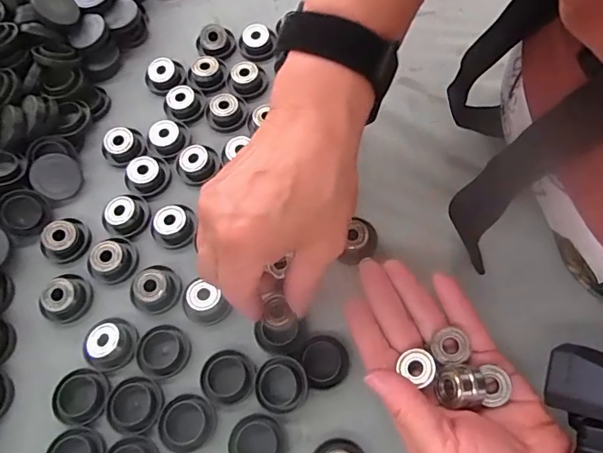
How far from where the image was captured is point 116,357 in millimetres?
300

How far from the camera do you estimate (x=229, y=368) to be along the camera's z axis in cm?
29.4

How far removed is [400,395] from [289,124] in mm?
145

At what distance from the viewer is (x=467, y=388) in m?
0.24

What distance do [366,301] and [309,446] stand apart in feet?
0.29

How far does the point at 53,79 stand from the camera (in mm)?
382

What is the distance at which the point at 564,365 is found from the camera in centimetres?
23.8

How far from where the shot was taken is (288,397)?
11.00 inches

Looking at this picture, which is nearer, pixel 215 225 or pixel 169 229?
pixel 215 225

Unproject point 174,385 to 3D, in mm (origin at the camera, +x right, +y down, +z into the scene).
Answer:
(-77, 97, 293)

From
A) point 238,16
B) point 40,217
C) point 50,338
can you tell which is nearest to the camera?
point 50,338

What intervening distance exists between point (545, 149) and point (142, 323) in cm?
26.3

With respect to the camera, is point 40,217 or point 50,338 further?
point 40,217

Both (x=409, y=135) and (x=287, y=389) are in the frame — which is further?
(x=409, y=135)

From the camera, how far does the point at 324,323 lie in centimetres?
29.9

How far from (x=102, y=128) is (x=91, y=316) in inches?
5.96

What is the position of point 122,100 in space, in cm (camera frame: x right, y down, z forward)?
(-14.4, -10.2, 39.4)

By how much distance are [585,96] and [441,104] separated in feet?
0.46

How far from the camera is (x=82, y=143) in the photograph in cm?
37.7

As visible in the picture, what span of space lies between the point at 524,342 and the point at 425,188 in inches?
4.78

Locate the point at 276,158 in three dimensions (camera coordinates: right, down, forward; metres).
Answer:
(-0.011, -0.032, 0.223)

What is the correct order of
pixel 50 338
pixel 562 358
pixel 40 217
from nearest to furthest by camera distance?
pixel 562 358, pixel 50 338, pixel 40 217

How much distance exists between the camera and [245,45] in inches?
15.68
